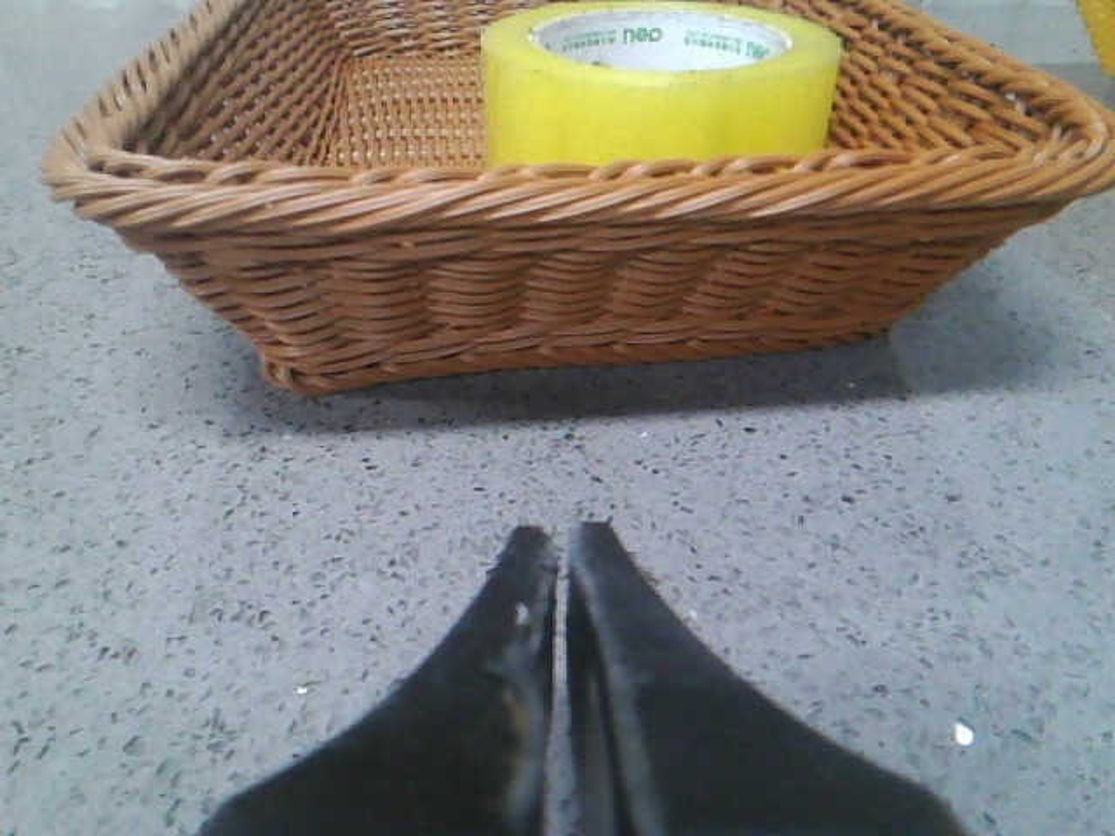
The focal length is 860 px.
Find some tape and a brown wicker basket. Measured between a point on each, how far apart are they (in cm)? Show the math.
Tape: pixel (589, 82), depth: about 23.4 cm
Brown wicker basket: pixel (288, 147), depth: about 30.4 cm
Difference in the image plane: about 10.4 cm
Depth difference = 30.4 - 23.4 = 7.0 cm
Straight-line distance = sqrt(difference in the image plane^2 + depth difference^2) = sqrt(10.4^2 + 7.0^2) = 12.5 cm
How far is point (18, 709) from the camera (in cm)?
15.1
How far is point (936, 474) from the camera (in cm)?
20.2
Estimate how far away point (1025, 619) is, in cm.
16.8
